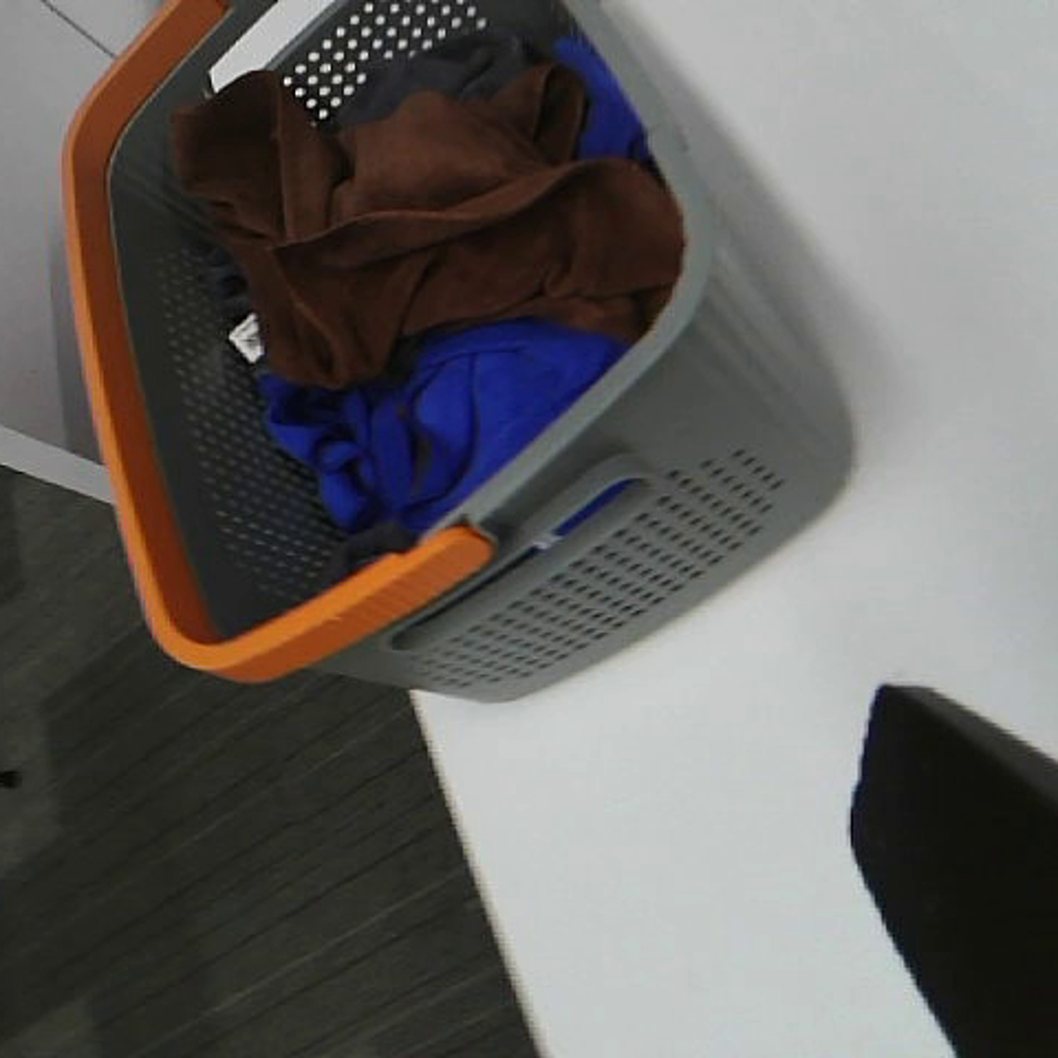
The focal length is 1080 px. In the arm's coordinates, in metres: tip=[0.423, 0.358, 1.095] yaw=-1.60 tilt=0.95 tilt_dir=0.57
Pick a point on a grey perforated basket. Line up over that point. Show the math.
Grey perforated basket: at (671, 554)
Spot straight below the gripper: (1032, 870)
Error right in the image ≈ -0.097 m
Error up in the image ≈ 0.118 m
Image right, in the arm's axes = (cos(yaw), sin(yaw)) = (cos(-1.60), sin(-1.60)) = (-0.029, -1.000)
Image up, in the arm's axes = (-sin(yaw), cos(yaw)) = (1.000, -0.029)
Move = error right × image right + error up × image up = -0.097 × (-0.029, -1.000) + 0.118 × (1.000, -0.029) = (0.121, 0.094) m
Target = tip + move = (0.423, 0.358) + (0.121, 0.094) = (0.544, 0.452) m
Distance to move = √(0.121² + 0.094²) = 0.153 m
Lined up already (within 0.02 m)? 0.153 ≥ 0.02, so no
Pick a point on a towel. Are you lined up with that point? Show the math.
Towel: at (448, 210)
Spot straight below the gripper: (1032, 870)
Error right in the image ≈ -0.167 m
Error up in the image ≈ 0.279 m
Image right, in the arm's axes = (cos(yaw), sin(yaw)) = (cos(-1.60), sin(-1.60)) = (-0.029, -1.000)
Image up, in the arm's axes = (-sin(yaw), cos(yaw)) = (1.000, -0.029)
Move = error right × image right + error up × image up = -0.167 × (-0.029, -1.000) + 0.279 × (1.000, -0.029) = (0.284, 0.159) m
Target = tip + move = (0.423, 0.358) + (0.284, 0.159) = (0.707, 0.517) m
Distance to move = √(0.284² + 0.159²) = 0.325 m
Lined up (within 0.02 m)? 0.325 ≥ 0.02, so no
